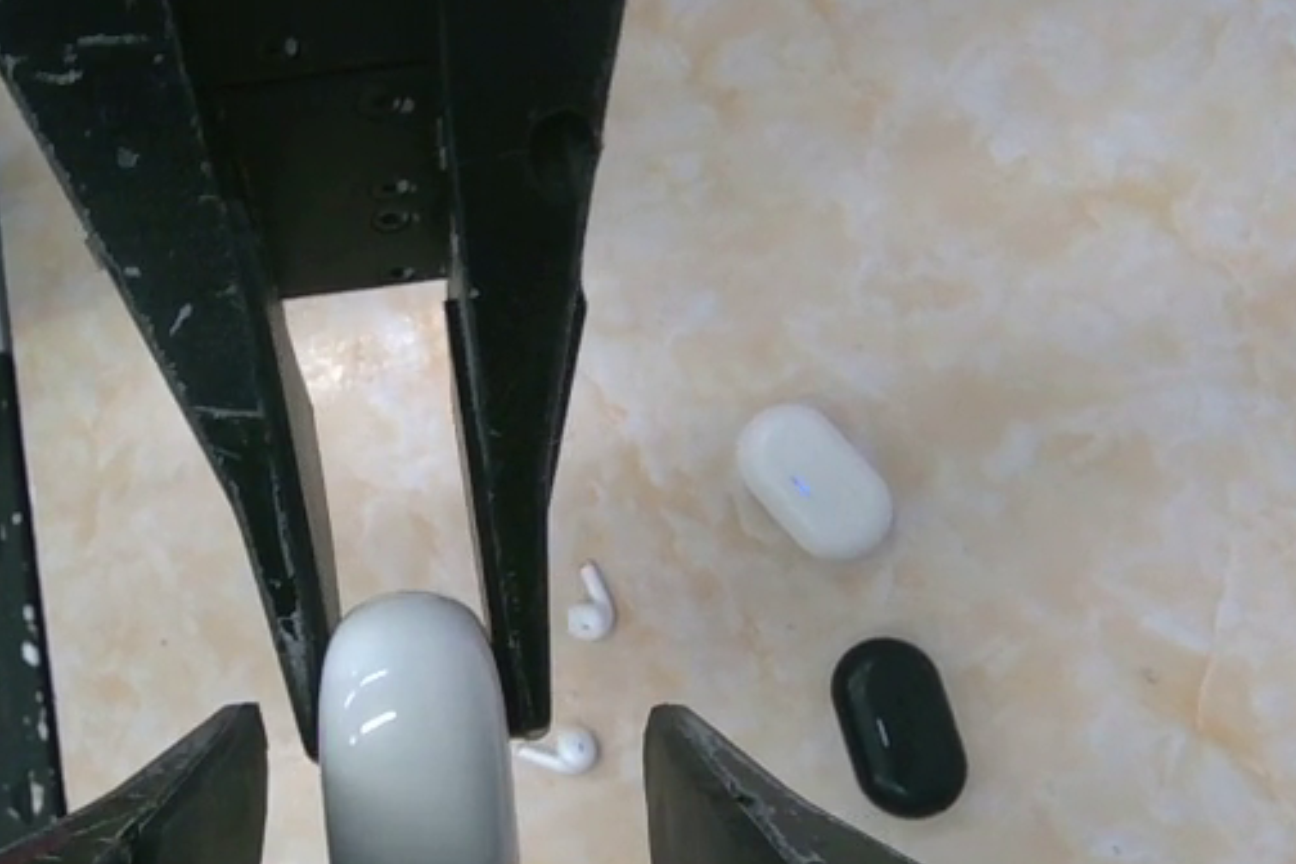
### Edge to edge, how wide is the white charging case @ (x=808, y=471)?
4.0 cm

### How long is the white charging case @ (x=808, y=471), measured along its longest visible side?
6.6 cm

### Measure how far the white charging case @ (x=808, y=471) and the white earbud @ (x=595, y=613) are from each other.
9.8 cm

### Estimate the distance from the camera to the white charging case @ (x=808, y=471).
42.1 cm

